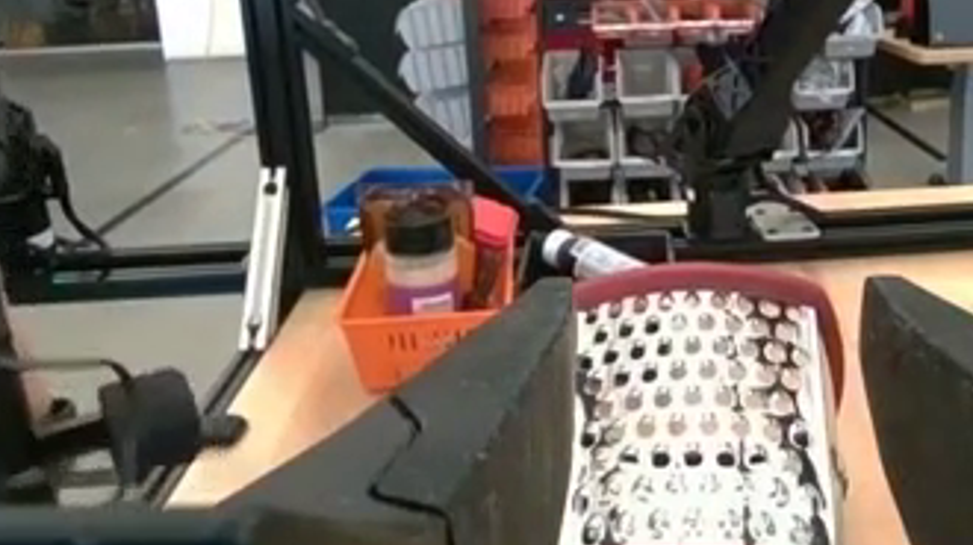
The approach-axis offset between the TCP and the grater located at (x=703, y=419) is 24 centimetres.
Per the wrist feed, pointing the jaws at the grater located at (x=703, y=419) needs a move down.
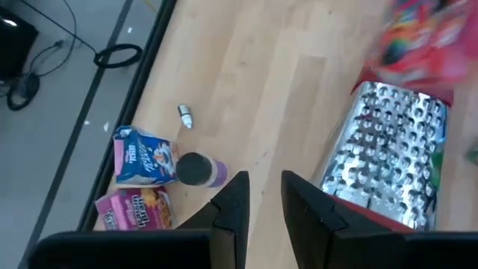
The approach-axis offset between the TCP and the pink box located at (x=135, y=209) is 19 centimetres.
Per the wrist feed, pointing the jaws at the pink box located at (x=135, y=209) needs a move down.
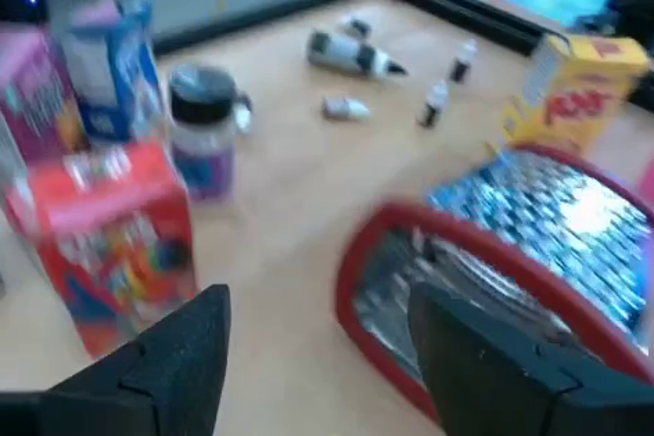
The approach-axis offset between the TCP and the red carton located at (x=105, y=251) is 10 centimetres.
